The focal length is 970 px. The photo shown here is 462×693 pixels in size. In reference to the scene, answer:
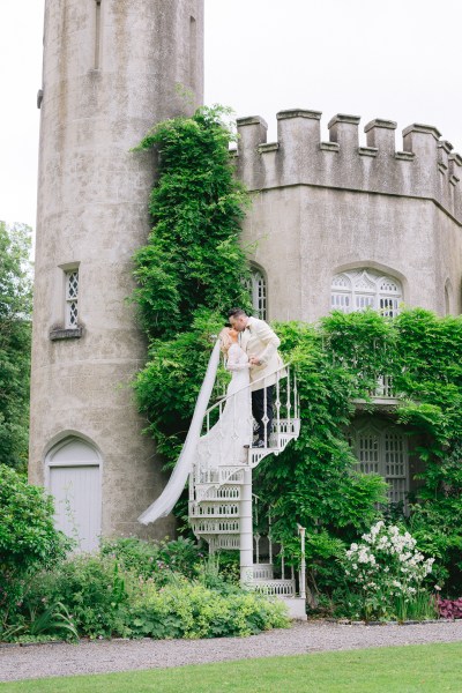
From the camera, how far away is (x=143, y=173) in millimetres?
18859

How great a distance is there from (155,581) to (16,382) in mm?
19790

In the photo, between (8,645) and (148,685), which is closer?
(148,685)

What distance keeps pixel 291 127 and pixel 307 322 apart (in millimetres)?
3926

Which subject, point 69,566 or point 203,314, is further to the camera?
point 203,314

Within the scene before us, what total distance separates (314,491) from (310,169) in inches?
254

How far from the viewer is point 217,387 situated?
1684 cm

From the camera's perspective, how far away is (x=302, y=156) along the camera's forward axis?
18.7 m

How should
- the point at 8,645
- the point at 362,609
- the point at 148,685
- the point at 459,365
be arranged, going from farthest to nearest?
the point at 459,365 > the point at 362,609 > the point at 8,645 > the point at 148,685

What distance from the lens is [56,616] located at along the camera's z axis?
1224cm

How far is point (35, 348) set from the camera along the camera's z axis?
752 inches

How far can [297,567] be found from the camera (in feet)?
51.7

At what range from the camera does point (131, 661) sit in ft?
34.0

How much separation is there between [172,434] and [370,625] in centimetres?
522

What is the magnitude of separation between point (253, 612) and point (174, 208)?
26.7 ft

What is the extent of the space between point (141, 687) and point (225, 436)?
6.76m

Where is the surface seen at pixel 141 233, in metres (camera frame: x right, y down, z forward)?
(-1.72, -2.17, 18.62)

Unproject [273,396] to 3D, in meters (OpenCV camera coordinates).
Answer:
(0.70, 0.83, 16.03)

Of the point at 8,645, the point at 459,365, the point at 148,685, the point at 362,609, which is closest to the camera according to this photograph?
the point at 148,685

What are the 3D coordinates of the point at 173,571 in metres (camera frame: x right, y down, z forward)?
(-0.88, 3.47, 14.98)

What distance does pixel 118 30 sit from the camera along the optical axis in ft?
63.4

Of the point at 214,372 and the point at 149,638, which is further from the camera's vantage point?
the point at 214,372

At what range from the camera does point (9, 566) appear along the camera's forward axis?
1235 centimetres
